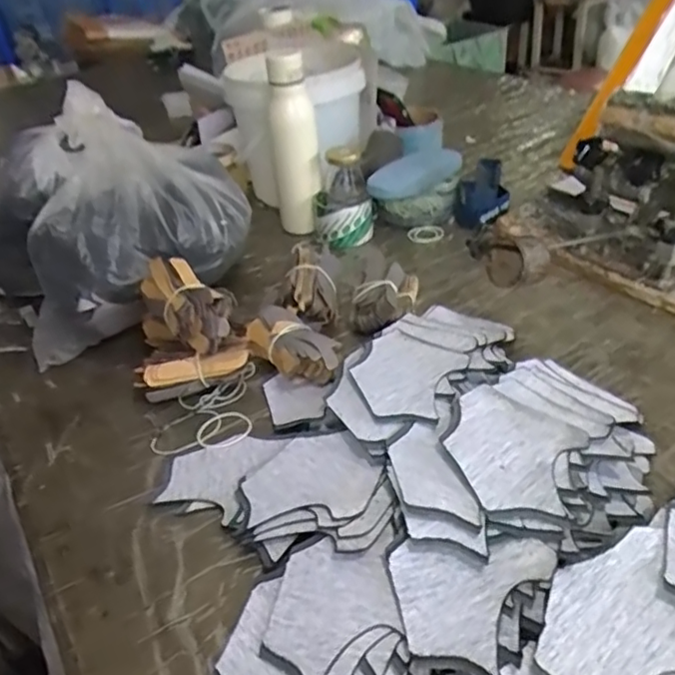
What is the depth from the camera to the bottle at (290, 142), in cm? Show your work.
Edges: (284, 50), (305, 234)
Real span across the line of sight ≈ 26.3 cm
Span in the image = √((305 − 284)² + (234 − 50)²) = 185 px
Focal length ≈ 600 px
Depth = focal length × real span / span in the image = 600 × 26.3 / 185 = 85.3 cm
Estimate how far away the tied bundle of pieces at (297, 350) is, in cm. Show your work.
Edges: (249, 322), (333, 378)
Real span across the line of sight ≈ 10.4 cm
Span in the image = √((333 − 249)² + (378 − 322)²) = 101 px
Depth = focal length × real span / span in the image = 600 × 10.4 / 101 = 61.8 cm
